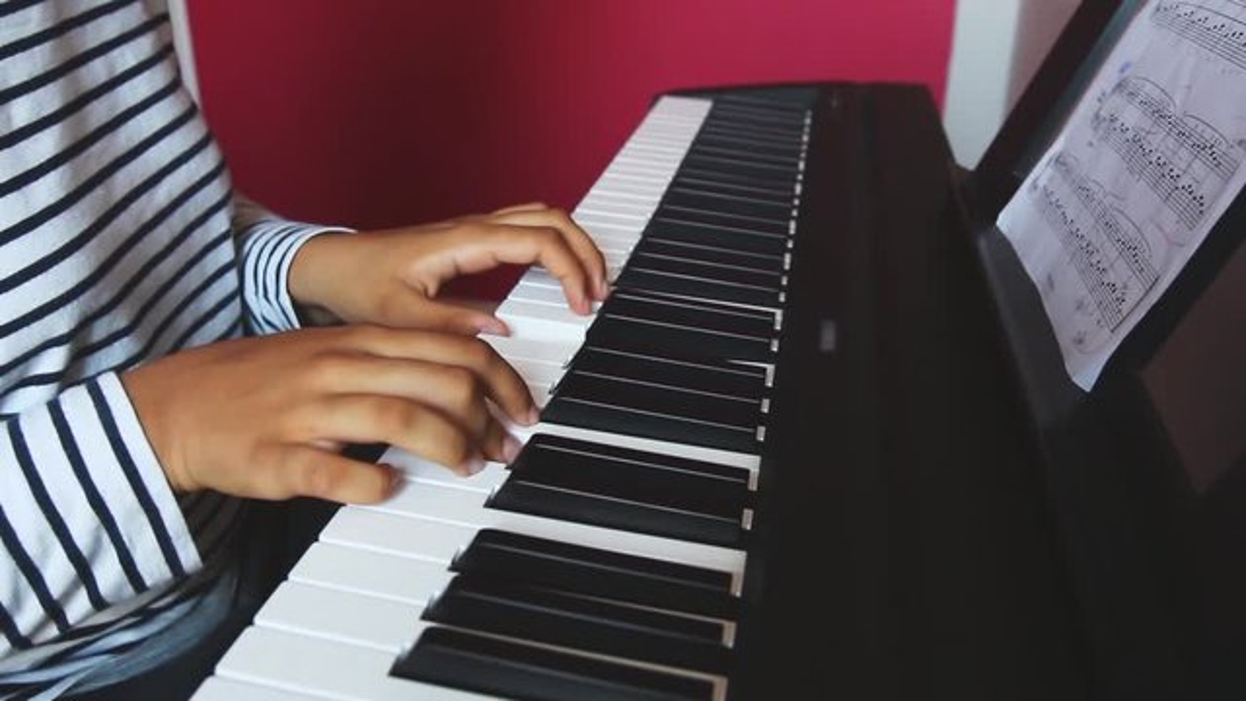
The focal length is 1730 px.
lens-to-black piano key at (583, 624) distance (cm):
54.0
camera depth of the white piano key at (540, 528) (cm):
58.1
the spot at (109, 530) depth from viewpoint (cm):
58.5
